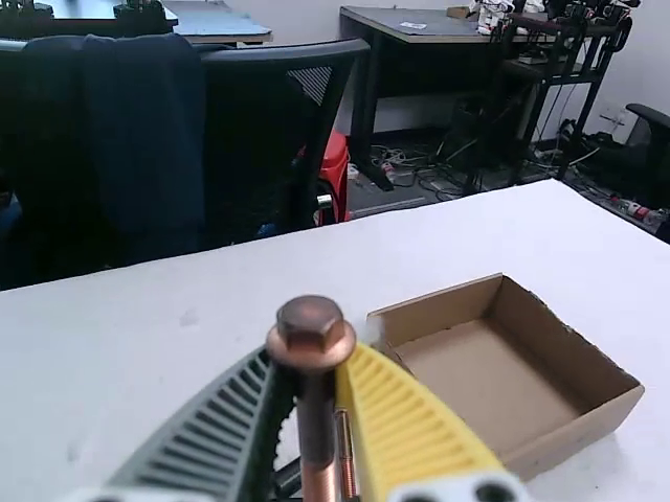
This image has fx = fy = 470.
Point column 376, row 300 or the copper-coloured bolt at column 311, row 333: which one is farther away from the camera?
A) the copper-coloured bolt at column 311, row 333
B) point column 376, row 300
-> B
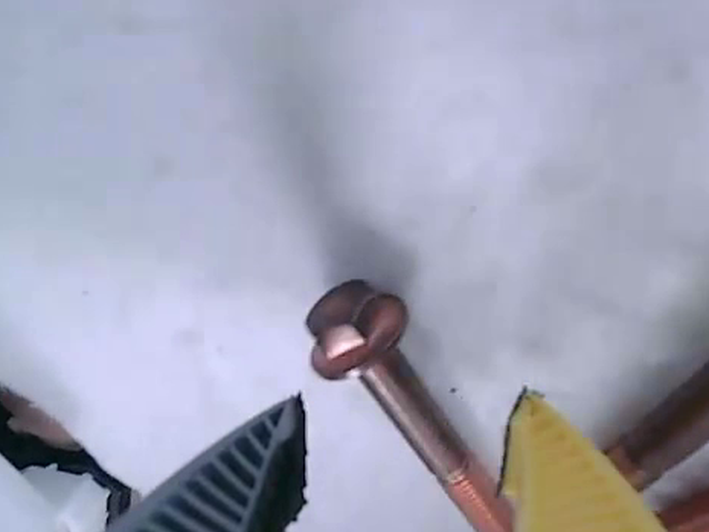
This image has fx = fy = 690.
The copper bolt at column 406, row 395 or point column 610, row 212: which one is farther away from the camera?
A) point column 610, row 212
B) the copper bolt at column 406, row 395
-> B
